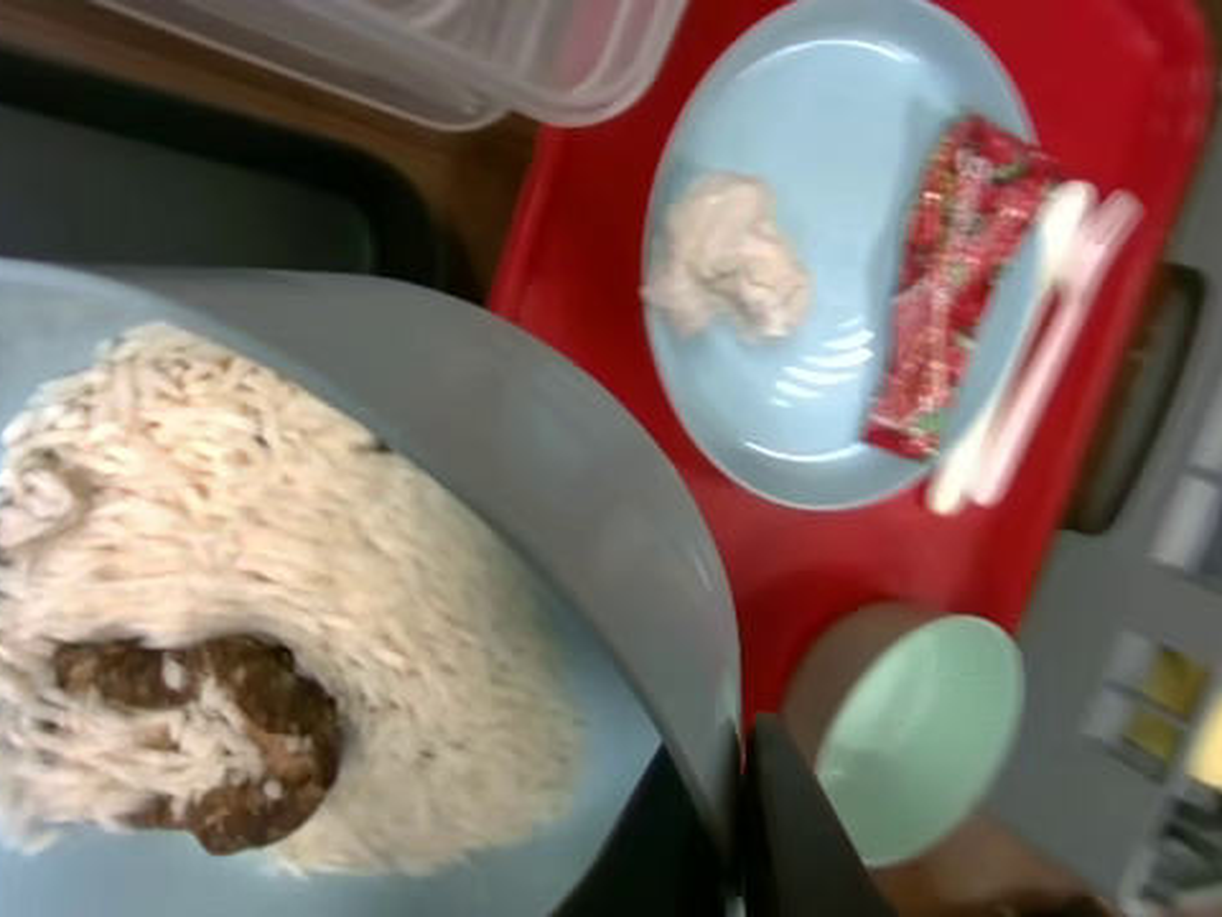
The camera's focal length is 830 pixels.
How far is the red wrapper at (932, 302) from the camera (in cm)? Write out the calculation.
Actual span: about 13.2 cm
Opposite edges: (872, 445), (1005, 133)
Span in pixels = sqrt((1005 - 872)^2 + (445 - 133)^2) = 339 px
Distance = focal length * actual span / span in pixels = 830 * 13.2 / 339 = 32.3 cm
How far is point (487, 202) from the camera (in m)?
0.248
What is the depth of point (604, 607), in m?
0.070
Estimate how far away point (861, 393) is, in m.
0.341
